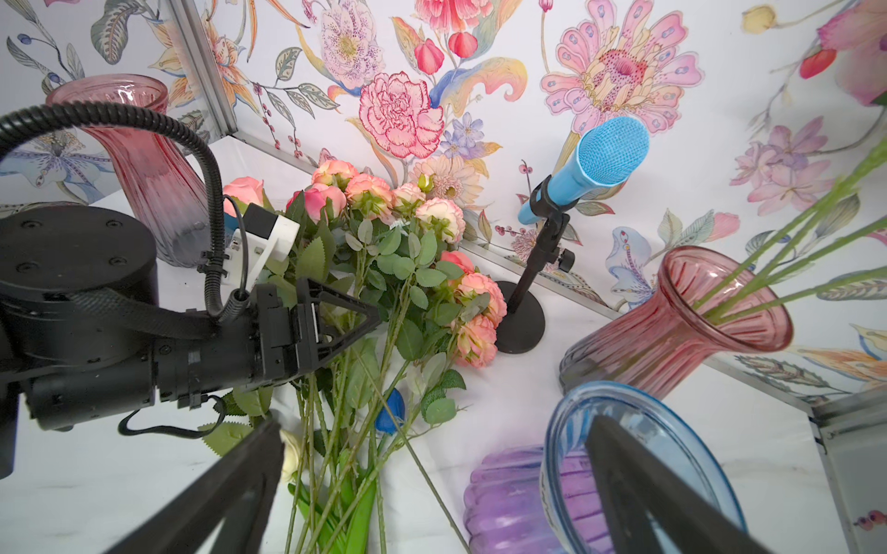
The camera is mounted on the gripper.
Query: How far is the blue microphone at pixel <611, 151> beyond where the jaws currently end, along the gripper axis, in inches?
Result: 7.5 inches
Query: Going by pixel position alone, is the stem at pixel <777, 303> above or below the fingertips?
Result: Above
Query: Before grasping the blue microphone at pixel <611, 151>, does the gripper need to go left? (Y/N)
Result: N
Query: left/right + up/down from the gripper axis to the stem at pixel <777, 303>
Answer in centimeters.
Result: Right 28.0 centimeters, then down 5.1 centimeters
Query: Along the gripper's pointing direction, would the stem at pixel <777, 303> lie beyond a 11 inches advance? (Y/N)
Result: N
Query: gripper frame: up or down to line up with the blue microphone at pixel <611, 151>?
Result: Up
